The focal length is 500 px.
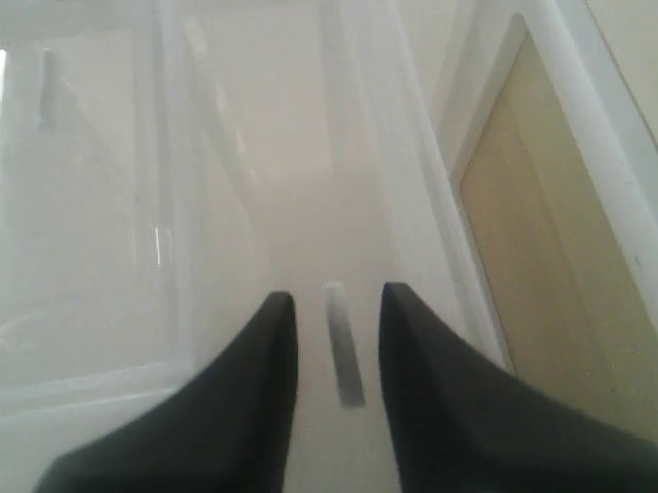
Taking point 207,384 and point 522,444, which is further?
point 207,384

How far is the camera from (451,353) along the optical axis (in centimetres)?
8.9

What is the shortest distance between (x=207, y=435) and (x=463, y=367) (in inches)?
1.68

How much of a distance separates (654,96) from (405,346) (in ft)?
0.42

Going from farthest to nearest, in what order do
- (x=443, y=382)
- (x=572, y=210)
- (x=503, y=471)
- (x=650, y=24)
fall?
(x=572, y=210) → (x=650, y=24) → (x=443, y=382) → (x=503, y=471)

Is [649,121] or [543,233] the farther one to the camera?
[543,233]

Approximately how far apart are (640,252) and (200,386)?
0.16 m

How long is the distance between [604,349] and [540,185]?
0.258ft

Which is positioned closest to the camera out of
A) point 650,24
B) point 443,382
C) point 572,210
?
point 443,382

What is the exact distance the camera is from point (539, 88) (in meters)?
0.23

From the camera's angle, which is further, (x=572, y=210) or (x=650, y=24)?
(x=572, y=210)

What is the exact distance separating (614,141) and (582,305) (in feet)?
0.25

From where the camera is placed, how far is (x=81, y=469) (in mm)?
54

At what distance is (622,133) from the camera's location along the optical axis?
178 millimetres

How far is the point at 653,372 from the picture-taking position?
0.18m

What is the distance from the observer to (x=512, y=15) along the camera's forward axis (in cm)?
23.3

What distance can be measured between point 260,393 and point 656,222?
5.79 inches

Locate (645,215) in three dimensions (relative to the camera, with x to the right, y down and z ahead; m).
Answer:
(0.107, -0.003, 0.172)

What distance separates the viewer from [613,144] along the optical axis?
18.3cm

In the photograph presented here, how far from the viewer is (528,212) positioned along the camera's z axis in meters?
0.26

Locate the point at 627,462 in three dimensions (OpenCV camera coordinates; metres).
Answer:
(0.031, 0.025, 0.052)

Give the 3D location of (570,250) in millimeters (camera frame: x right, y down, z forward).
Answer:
(107, 12, 226)

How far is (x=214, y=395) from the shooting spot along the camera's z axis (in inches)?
3.02
